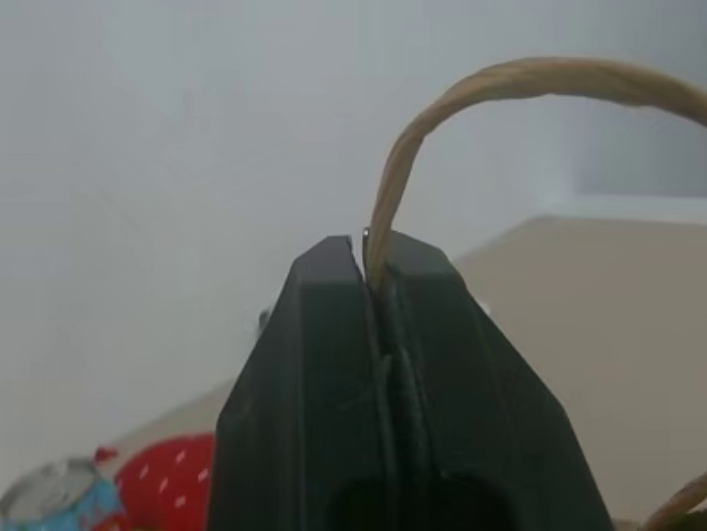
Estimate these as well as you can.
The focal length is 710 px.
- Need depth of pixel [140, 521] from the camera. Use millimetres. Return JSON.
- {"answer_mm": 408}
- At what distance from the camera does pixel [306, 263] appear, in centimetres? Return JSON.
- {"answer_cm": 8.3}
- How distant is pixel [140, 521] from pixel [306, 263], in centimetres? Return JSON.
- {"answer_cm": 37.6}
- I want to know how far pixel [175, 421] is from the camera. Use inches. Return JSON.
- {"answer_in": 23.5}
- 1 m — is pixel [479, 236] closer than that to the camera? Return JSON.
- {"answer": true}
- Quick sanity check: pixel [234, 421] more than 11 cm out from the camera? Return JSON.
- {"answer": false}
